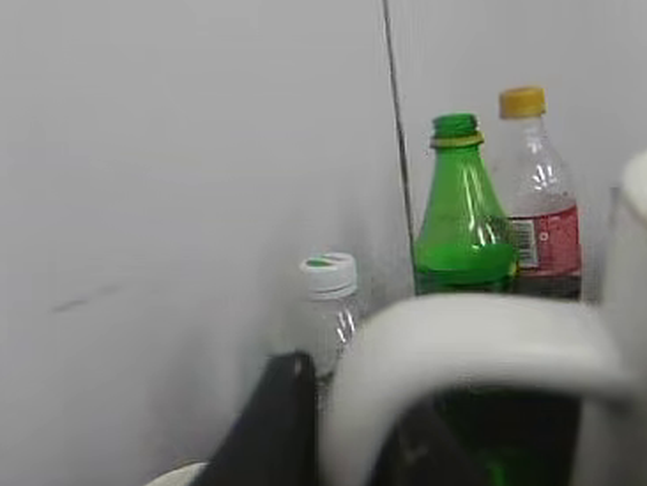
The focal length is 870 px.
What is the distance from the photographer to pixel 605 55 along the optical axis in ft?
2.57

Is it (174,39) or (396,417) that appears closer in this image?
(396,417)

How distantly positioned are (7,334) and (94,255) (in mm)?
61

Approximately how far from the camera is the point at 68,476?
1.611ft

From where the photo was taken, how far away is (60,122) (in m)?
0.46

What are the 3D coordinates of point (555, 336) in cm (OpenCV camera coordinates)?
(2.3, 0.9, 8.8)

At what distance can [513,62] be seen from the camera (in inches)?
27.58

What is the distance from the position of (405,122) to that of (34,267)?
28.8 centimetres

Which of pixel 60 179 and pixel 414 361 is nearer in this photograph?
pixel 414 361

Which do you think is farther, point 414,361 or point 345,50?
point 345,50

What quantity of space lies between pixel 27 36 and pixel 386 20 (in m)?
0.26

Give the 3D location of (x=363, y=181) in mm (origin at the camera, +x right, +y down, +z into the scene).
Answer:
(28, -44, 608)

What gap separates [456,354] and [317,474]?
21mm

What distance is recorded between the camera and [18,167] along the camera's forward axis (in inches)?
17.72

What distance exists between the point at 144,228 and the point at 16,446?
133 millimetres

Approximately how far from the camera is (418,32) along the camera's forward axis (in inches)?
24.63

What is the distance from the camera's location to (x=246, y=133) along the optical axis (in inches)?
21.22

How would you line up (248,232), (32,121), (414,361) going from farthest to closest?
(248,232), (32,121), (414,361)

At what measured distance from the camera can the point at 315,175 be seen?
1.901 feet

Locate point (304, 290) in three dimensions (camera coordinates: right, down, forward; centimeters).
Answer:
(-1.0, 2.6, 48.2)

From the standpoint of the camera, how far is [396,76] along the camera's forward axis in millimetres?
617

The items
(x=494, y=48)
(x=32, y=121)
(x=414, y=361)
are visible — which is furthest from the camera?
(x=494, y=48)

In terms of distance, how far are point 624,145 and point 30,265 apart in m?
0.58
